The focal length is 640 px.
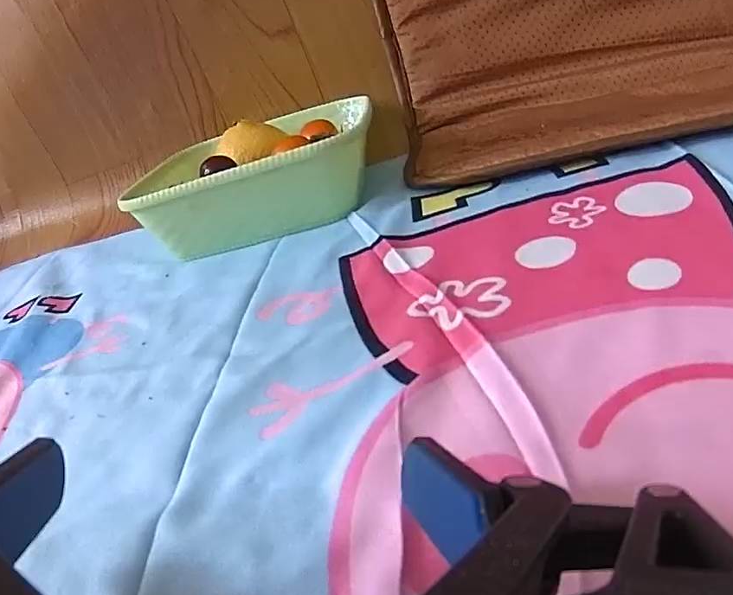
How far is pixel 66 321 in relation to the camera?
0.386 meters

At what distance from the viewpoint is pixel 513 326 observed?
242mm

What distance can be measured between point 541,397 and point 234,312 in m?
0.174

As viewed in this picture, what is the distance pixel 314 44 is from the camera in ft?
1.644

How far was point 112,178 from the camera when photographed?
567 mm

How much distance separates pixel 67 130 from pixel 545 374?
1.651 ft

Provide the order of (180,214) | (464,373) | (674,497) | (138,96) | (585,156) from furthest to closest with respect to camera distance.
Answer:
(138,96), (180,214), (585,156), (464,373), (674,497)

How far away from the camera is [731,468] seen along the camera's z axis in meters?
0.156

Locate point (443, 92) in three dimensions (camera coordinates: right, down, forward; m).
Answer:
(0.065, -0.161, 0.492)

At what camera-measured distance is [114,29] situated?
484 mm

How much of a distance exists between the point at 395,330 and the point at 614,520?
17.5 cm

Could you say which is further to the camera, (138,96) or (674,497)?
(138,96)

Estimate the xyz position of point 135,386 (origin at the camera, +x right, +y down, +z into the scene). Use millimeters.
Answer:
(-107, 42, 287)

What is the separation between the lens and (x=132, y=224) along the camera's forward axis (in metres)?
0.553

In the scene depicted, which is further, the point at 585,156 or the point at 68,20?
the point at 68,20

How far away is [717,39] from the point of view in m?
0.441

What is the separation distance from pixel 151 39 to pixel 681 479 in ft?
1.652

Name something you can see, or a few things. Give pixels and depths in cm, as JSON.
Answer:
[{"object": "pale green basket", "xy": [255, 202], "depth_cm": 38.8}, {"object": "blue cartoon-pig tablecloth", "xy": [203, 381], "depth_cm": 27.3}, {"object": "yellow lemon", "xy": [251, 139], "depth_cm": 46.7}]
